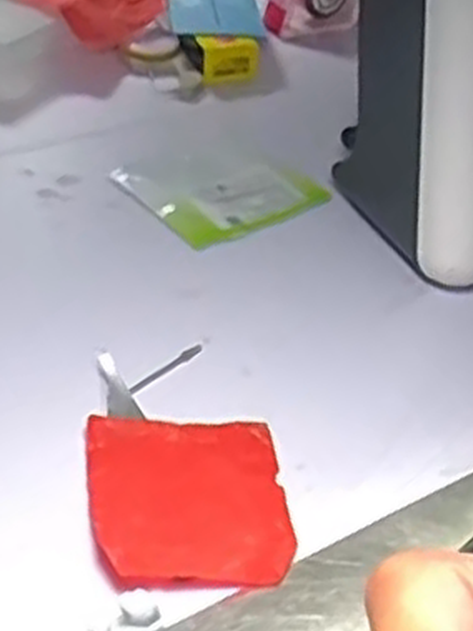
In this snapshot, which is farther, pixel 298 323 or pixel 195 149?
pixel 195 149

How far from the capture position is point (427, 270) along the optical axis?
0.466m

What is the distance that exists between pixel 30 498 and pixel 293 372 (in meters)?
0.126

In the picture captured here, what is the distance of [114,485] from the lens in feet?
1.179

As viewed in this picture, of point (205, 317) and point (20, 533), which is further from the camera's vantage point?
point (205, 317)

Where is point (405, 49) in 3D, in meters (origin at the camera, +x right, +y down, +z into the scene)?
(0.073, -0.115, 0.436)

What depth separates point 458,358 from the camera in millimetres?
439

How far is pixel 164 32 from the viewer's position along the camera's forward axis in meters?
0.638

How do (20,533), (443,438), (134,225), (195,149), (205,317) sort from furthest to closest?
(195,149) → (134,225) → (205,317) → (443,438) → (20,533)

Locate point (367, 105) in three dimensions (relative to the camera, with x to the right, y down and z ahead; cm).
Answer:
(6.2, -9.9, 47.4)

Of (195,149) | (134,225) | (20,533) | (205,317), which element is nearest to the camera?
(20,533)

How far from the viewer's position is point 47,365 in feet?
1.347

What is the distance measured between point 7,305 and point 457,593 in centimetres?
30.0

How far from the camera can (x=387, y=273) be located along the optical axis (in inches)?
18.97

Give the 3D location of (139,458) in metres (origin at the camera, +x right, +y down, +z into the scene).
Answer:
(-0.036, 0.054, 0.371)

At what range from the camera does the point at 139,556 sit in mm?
330

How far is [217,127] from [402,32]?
17.2 centimetres

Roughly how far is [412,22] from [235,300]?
0.467ft

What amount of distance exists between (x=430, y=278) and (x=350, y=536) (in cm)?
15.5

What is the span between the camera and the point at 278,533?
0.353 m

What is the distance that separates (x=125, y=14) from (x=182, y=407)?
317 millimetres

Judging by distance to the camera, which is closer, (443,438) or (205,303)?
(443,438)

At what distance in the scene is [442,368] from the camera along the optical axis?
43.4 cm
